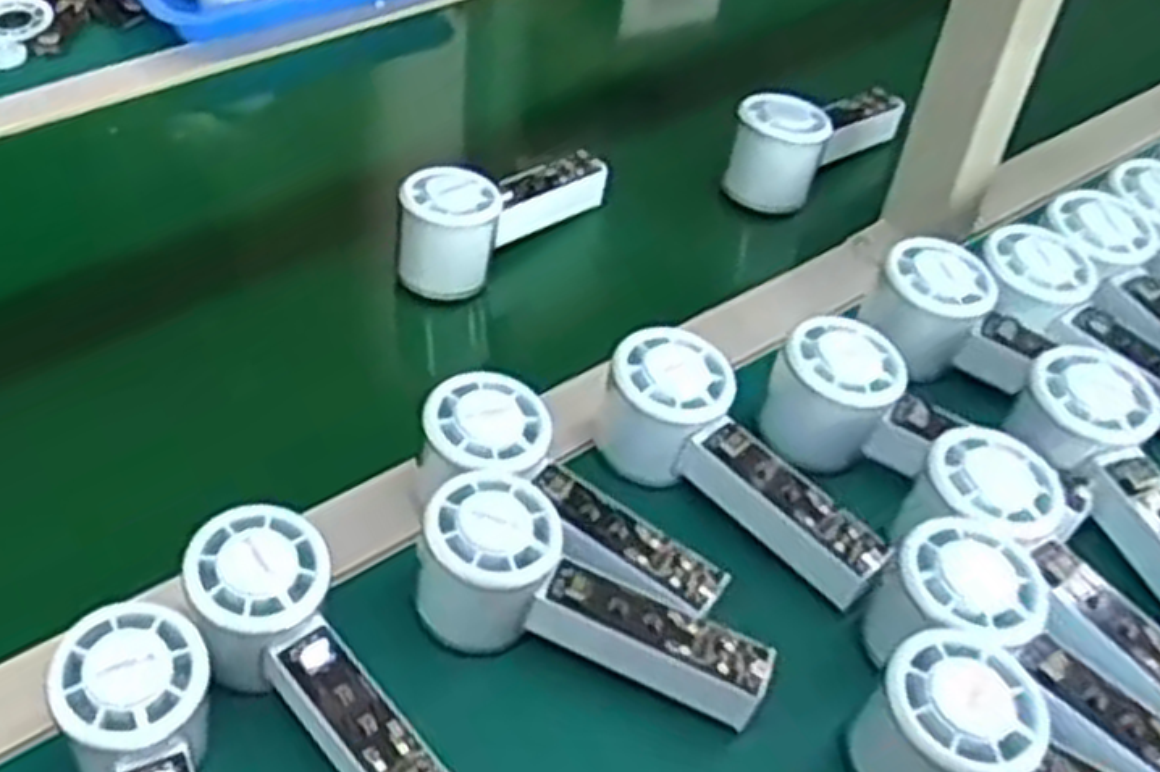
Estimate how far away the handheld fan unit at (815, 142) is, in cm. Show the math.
Opposite edges: (733, 135), (897, 135)
Actual size ≈ 10.9 cm
Size in pixels = 897 - 733 = 164 px
Focal length ≈ 1220 px
Distance from the camera = focal length * actual size / size in pixels = 1220 * 10.9 / 164 = 81.1 cm
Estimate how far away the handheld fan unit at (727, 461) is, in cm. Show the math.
Opposite edges: (607, 376), (888, 548)
Actual size ≈ 15.5 cm
Size in pixels = sqrt((888 - 607)^2 + (548 - 376)^2) = 329 px
Distance from the camera = focal length * actual size / size in pixels = 1220 * 15.5 / 329 = 57.5 cm
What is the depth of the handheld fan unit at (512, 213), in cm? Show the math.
Opposite edges: (397, 227), (602, 204)
Actual size ≈ 12.5 cm
Size in pixels = sqrt((602 - 397)^2 + (227 - 204)^2) = 206 px
Distance from the camera = focal length * actual size / size in pixels = 1220 * 12.5 / 206 = 74.0 cm
